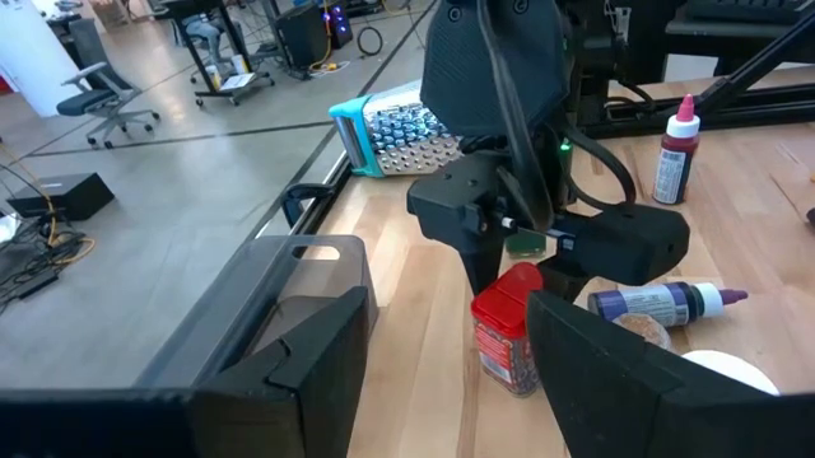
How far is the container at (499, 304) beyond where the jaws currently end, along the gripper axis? 16.6 cm
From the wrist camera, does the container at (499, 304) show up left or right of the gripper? right
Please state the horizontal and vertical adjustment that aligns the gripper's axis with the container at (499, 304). 5.3 cm to the right, 9.5 cm down
